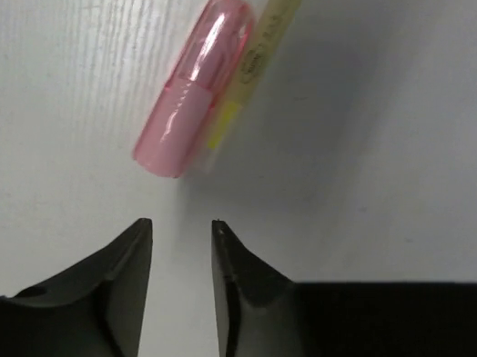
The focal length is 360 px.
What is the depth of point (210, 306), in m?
0.233
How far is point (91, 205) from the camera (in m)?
0.201
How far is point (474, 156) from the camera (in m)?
0.173
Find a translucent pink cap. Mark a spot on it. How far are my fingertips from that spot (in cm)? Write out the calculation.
Where the fingertips would meet: at (180, 228), depth: about 14.9 cm
Translucent pink cap: at (165, 150), depth: about 17.0 cm
Ahead = object depth - fingertip depth = 17.0 - 14.9 = 2.1 cm
Right of the fingertips: about -0.8 cm
Down from the fingertips: about -3.5 cm
Straight-line distance = sqrt(ahead^2 + right^2 + down^2) = sqrt(2.1^2 + (-0.8)^2 + (-3.5)^2) = 4.2 cm
